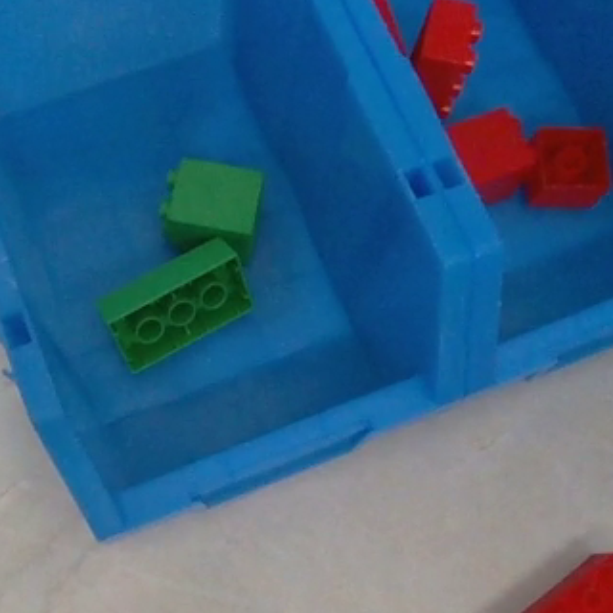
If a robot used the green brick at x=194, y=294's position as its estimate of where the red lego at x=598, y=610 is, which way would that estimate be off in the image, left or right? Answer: left
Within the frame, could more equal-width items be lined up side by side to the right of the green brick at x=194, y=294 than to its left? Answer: yes
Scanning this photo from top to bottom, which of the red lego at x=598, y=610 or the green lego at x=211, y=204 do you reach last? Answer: the red lego
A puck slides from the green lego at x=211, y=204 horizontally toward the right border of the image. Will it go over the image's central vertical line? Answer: yes
